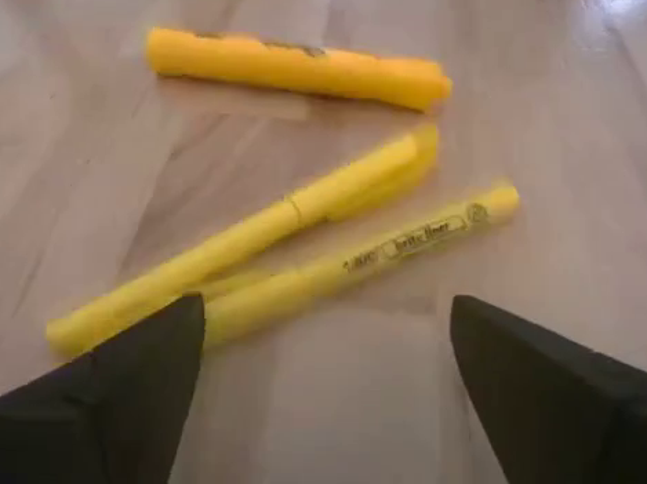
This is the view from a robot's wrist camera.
* **side offset the yellow marker near (407, 83) (centimeters):** 3 to the right
* **estimated depth of the yellow marker near (407, 83) (centimeters):** 16
* **the yellow marker near (407, 83) up/down from approach axis (gripper frame) (centimeters):** 5 up
